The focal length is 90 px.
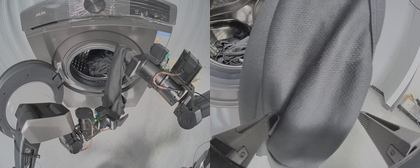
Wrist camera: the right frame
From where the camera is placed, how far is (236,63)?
197 mm

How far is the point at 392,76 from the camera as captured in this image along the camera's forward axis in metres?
1.74

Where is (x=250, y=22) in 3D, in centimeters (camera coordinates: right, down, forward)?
(-30.0, -26.8, 26.5)

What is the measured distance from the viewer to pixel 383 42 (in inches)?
64.50

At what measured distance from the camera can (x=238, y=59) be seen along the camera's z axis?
0.20 m

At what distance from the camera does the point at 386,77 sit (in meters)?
1.85

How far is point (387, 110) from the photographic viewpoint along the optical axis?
1260 millimetres

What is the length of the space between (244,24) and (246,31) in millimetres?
32

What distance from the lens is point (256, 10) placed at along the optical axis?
0.795 feet

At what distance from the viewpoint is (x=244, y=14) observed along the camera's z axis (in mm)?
219

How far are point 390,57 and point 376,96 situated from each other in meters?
1.10

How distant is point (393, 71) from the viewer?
1711 millimetres

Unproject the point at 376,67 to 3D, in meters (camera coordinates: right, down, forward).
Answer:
(1.611, -0.394, 1.905)

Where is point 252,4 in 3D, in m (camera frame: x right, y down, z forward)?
(-0.276, -0.328, 0.208)
